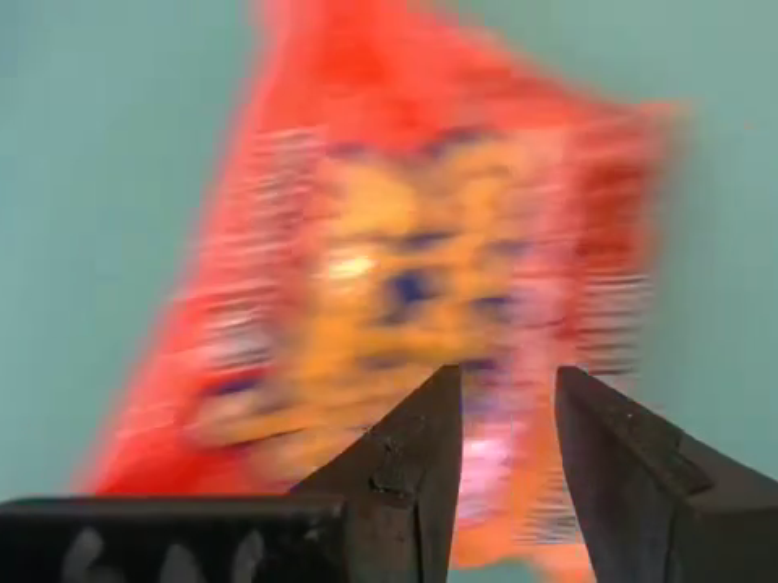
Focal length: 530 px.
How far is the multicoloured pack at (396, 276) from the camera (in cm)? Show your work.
Real span ≈ 13.2 cm
Opposite edges: (198, 236), (631, 324)
Apparent span = √((631 − 198)² + (324 − 236)²) = 442 px
Distance from the camera = focal length × real span ÷ apparent span = 530 × 13.2 ÷ 442 = 15.8 cm
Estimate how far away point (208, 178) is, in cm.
15.2
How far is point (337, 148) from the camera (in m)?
0.158
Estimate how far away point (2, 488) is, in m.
0.133
